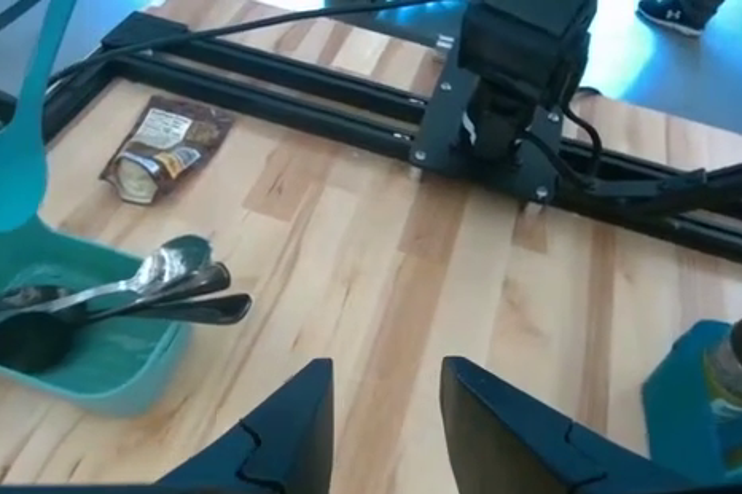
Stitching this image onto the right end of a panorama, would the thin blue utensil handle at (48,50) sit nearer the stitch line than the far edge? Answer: yes
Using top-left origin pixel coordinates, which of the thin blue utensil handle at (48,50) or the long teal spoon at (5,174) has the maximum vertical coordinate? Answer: the long teal spoon
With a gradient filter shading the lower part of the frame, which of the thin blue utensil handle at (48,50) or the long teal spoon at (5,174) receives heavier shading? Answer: the long teal spoon
